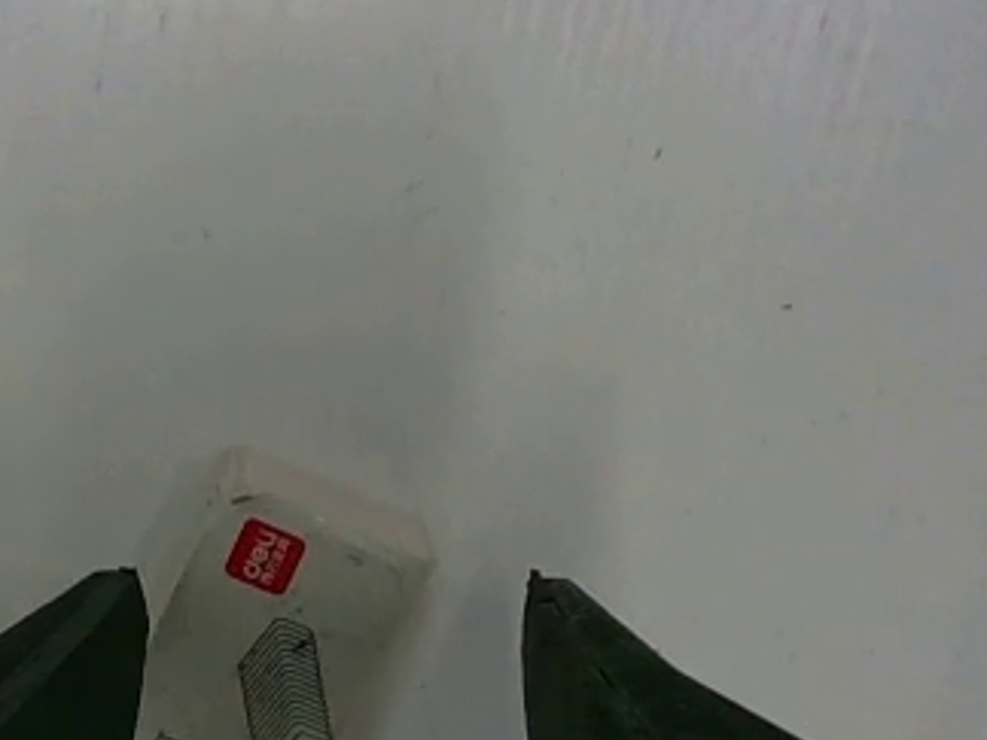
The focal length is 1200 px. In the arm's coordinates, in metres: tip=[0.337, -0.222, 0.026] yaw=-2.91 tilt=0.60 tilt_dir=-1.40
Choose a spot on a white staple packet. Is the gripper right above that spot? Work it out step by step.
White staple packet: at (281, 577)
Where the gripper would land: (322, 588)
Error right in the picture ≈ -0.005 m
Error up in the picture ≈ 0.001 m
Picture right, in the arm's axes = (cos(yaw), sin(yaw)) = (cos(-2.91), sin(-2.91)) = (-0.973, -0.230)
Picture up, in the arm's axes = (-sin(yaw), cos(yaw)) = (0.230, -0.973)
Move = error right × picture right + error up × picture up = -0.005 × (-0.973, -0.230) + 0.001 × (0.230, -0.973) = (0.005, 0.000) m
Target = tip + move = (0.337, -0.222) + (0.005, 0.000) = (0.342, -0.222) m
Distance to move = √(0.005² + 0.000²) = 0.005 m
Lined up (within 0.02 m)? 0.005 < 0.02, so yes
